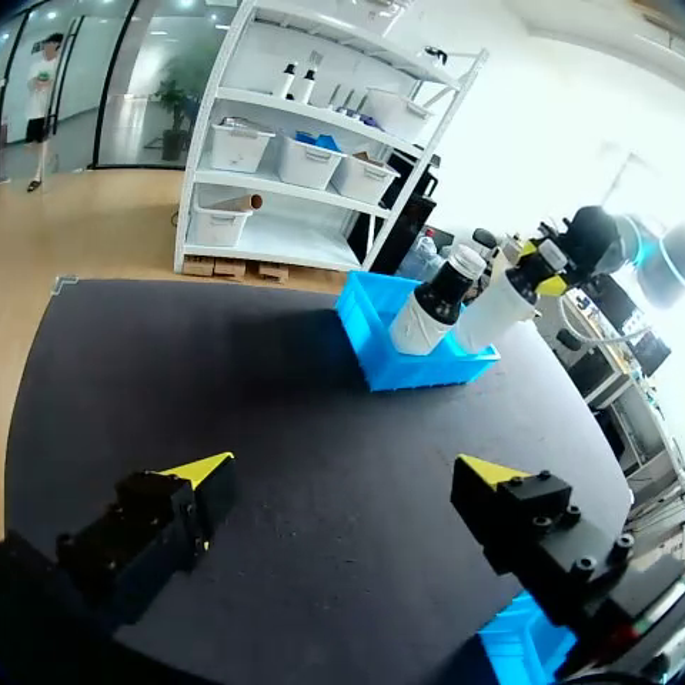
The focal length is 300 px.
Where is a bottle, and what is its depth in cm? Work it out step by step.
Location: (430, 313)
Edge pixels: (418, 286), (457, 318)
Span in pixels = √((457 − 418)² + (318 − 286)²) = 50 px
Actual span ≈ 5.8 cm
Distance from the camera = focal length × actual span ÷ span in pixels = 300 × 5.8 ÷ 50 = 34.8 cm
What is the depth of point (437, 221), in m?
2.203
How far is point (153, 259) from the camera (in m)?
1.408
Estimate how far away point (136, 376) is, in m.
0.261
